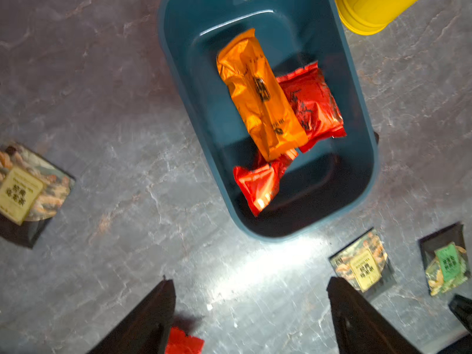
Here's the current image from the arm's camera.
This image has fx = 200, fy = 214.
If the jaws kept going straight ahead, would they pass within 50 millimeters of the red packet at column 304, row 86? No
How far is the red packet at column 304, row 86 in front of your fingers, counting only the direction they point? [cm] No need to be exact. Close to 17 centimeters.
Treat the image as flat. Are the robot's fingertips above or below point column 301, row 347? In the image, the robot's fingertips are above point column 301, row 347.
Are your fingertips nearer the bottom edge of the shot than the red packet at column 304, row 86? Yes.
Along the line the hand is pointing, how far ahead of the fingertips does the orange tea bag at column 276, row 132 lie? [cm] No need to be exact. The orange tea bag at column 276, row 132: 15 centimeters.
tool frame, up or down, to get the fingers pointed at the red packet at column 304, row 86 Go up.
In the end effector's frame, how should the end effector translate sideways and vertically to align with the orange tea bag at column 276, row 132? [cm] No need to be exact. Shift 3 centimeters right and 3 centimeters up.
